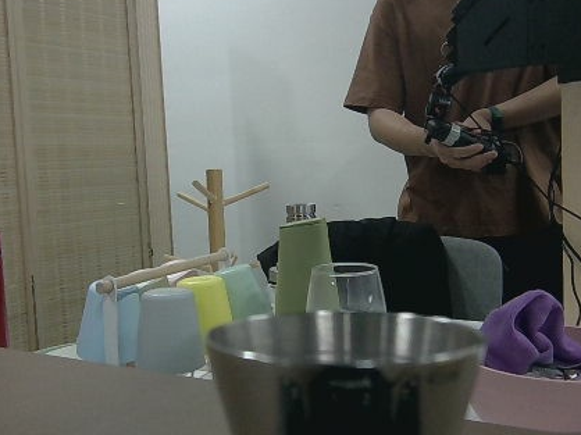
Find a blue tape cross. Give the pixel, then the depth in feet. Not in the image.
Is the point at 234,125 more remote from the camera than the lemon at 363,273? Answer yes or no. Not in the image.
Any cup in view? Answer yes or no. Yes.
hey which is further back, the point at 20,417 or the point at 366,242 The point at 366,242.
